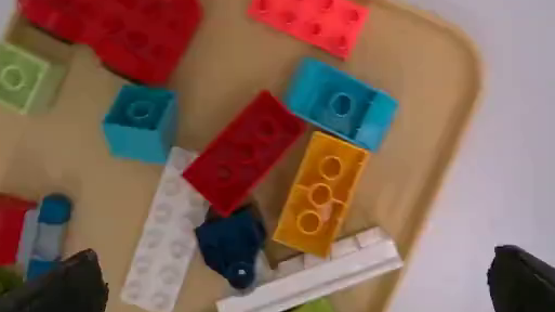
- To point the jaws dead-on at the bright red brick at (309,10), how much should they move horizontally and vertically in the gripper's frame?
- 0.8 centimetres right, 2.1 centimetres up
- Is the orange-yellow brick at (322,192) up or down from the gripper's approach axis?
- Down
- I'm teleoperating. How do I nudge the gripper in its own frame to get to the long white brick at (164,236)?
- 7.7 centimetres left, 9.8 centimetres down, 12.1 centimetres forward
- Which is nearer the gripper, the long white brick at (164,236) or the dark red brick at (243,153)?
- The dark red brick
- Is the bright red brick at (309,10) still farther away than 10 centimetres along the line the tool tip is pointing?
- Yes
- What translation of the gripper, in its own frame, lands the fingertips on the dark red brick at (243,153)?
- 2.8 centimetres left, 4.4 centimetres down, 12.5 centimetres forward
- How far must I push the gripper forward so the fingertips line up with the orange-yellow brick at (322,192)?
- 12.2 centimetres
